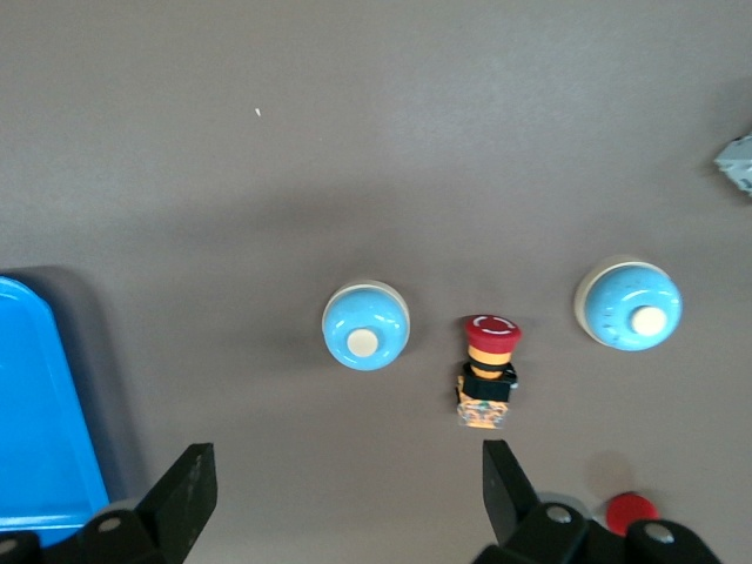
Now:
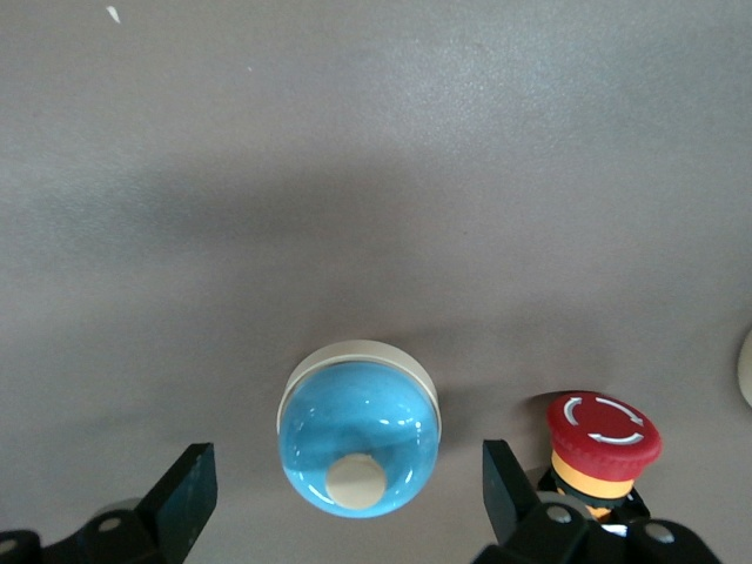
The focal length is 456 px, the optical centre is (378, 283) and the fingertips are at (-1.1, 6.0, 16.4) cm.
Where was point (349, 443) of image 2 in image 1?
[360, 325]
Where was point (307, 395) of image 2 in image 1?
[340, 302]
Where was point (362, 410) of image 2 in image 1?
[368, 310]
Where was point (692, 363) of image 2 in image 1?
[548, 300]
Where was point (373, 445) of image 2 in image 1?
[372, 326]
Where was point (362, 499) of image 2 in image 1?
[364, 350]
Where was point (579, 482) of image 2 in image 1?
[480, 356]
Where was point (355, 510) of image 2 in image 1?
[360, 358]
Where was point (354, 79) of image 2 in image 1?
[381, 136]
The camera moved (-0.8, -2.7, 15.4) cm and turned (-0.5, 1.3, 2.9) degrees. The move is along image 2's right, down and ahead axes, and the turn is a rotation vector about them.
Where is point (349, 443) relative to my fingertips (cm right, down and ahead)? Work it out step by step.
Match in image 1: (360, 325)
Lens distortion: small
Corrected for the turn = (360, 325) rotated by (0.5, -1.3, -2.9) degrees = (352, 322)
Disparity in y = 322 - 443 = -121 px
Pixels from centre = 322 - 283 = 39 px
Depth = (focal length * move down - pixels from centre * move ahead) / disparity = (456 * (-2.7) - 39 * 15.4) / (-121) = (-1231.2 - 600.6) / (-121) = -1831.8 / (-121) = 15.1 cm
Right of the camera = (x - centre x) * depth / focal length = (349 - 378) * 15.1 / 456 = -1.0 cm
Down from the camera = (y - centre y) * depth / focal length = (443 - 283) * 15.1 / 456 = 5.3 cm
From the fingertips = (right, down, depth) - fingertips = (-1.0, 5.3, 15.1) - (-1.1, 6.0, 16.4) = (0.1, -0.7, -1.3) cm
Between the fingers? yes
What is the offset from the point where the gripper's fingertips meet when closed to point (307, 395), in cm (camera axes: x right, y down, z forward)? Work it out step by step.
Match in image 1: (340, 302)
Lens distortion: small
Corrected for the turn = (340, 302) rotated by (0.5, -1.3, -2.9) degrees = (330, 300)
Disparity in y = 300 - 395 = -95 px
Pixels from centre = 300 - 283 = 17 px
Depth = (focal length * move down - pixels from centre * move ahead) / disparity = (456 * (-2.7) - 17 * 15.4) / (-95) = (-1231.2 - 261.8) / (-95) = -1493 / (-95) = 15.7 cm
Right of the camera = (x - centre x) * depth / focal length = (307 - 378) * 15.7 / 456 = -2.4 cm
Down from the camera = (y - centre y) * depth / focal length = (395 - 283) * 15.7 / 456 = 3.9 cm
From the fingertips = (right, down, depth) - fingertips = (-2.4, 3.9, 15.7) - (-1.1, 6.0, 16.4) = (-1.3, -2.1, -0.7) cm
Between the fingers? no
